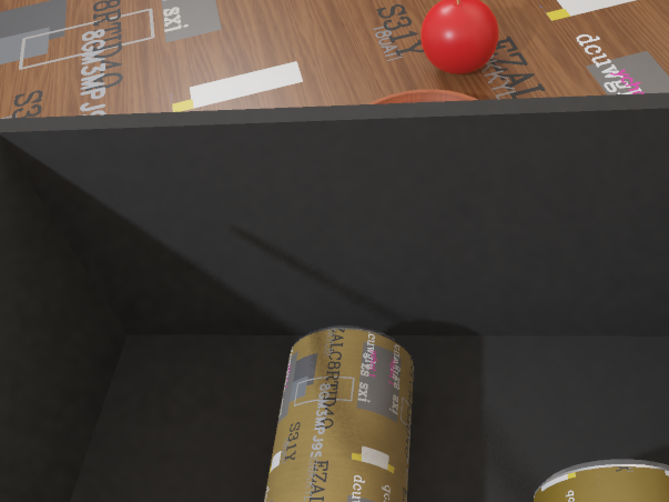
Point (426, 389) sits 42 cm from the camera.
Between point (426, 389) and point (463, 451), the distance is 4 cm.
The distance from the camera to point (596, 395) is 40 cm.
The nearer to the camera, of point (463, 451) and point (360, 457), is point (360, 457).
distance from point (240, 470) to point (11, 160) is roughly 20 cm
